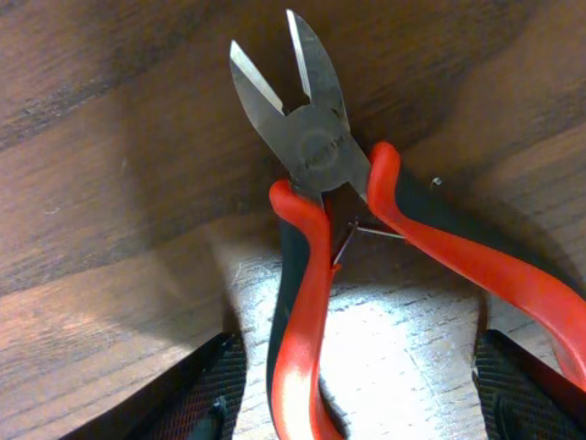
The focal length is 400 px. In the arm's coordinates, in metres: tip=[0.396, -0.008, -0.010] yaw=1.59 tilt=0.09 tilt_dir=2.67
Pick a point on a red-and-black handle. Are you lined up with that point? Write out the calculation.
Red-and-black handle: at (466, 245)
Where the gripper would land: (351, 354)
Error right in the picture ≈ 0.022 m
Error up in the picture ≈ 0.035 m
Picture right, in the arm's axes = (cos(yaw), sin(yaw)) = (cos(1.59), sin(1.59)) = (-0.019, 1.000)
Picture up, in the arm's axes = (-sin(yaw), cos(yaw)) = (-1.000, -0.019)
Move = error right * picture right + error up * picture up = 0.022 * (-0.019, 1.000) + 0.035 * (-1.000, -0.019) = (-0.035, 0.021) m
Target = tip + move = (0.396, -0.008) + (-0.035, 0.021) = (0.361, 0.013) m
Length of the move = sqrt((-0.035)^2 + 0.021^2) = 0.041 m
Lined up (within 0.02 m)? 0.041 >= 0.02, so no
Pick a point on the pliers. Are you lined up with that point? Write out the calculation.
Pliers: at (305, 135)
Where the gripper would land: (351, 354)
Error right in the picture ≈ -0.008 m
Error up in the picture ≈ 0.055 m
Picture right, in the arm's axes = (cos(yaw), sin(yaw)) = (cos(1.59), sin(1.59)) = (-0.019, 1.000)
Picture up, in the arm's axes = (-sin(yaw), cos(yaw)) = (-1.000, -0.019)
Move = error right * picture right + error up * picture up = -0.008 * (-0.019, 1.000) + 0.055 * (-1.000, -0.019) = (-0.055, -0.009) m
Target = tip + move = (0.396, -0.008) + (-0.055, -0.009) = (0.341, -0.017) m
Length of the move = sqrt((-0.055)^2 + (-0.009)^2) = 0.056 m
Lined up (within 0.02 m)? 0.056 >= 0.02, so no
